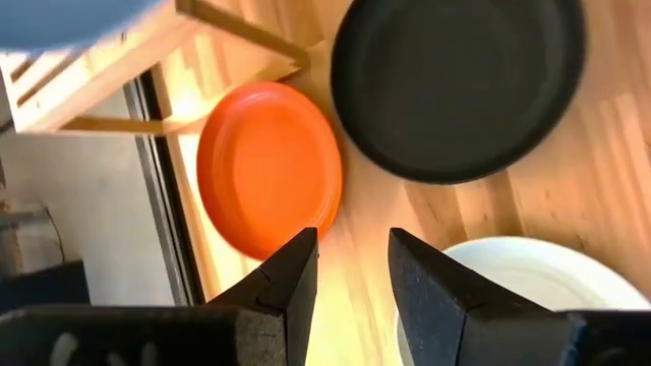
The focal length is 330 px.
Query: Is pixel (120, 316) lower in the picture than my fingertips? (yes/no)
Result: Yes.
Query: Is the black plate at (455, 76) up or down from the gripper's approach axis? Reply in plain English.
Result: In the end effector's frame, pointing straight at the black plate at (455, 76) requires the gripper to move up.
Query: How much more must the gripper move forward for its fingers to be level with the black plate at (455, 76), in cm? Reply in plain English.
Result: The approach-axis offset between the TCP and the black plate at (455, 76) is 20.1 centimeters.
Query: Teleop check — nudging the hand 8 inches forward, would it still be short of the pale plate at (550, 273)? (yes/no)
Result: No.
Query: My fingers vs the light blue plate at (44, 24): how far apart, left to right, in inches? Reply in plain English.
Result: The lateral move that lines the hand up with the light blue plate at (44, 24) is 5.6 inches left.
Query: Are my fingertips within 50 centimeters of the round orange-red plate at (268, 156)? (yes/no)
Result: Yes.
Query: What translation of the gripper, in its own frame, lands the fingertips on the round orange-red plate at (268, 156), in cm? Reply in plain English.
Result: Measured from the fingertips in gripper coordinates, the round orange-red plate at (268, 156) lies 8.0 centimeters left, 4.3 centimeters down and 27.4 centimeters forward.
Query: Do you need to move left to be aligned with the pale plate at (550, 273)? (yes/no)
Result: No.
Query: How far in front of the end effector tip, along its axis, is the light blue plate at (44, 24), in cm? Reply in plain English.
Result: Moving straight along its axis, the tool tip reaches the level of the light blue plate at (44, 24) after 7.1 centimeters.
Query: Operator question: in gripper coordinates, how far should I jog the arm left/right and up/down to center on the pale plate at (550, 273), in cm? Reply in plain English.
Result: The sideways and vertical offset from the gripper's axis to the pale plate at (550, 273) is 17.0 centimeters right and 10.2 centimeters down.
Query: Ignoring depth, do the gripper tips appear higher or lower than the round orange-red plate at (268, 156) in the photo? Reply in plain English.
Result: In the photo, the gripper tips appear lower than the round orange-red plate at (268, 156).
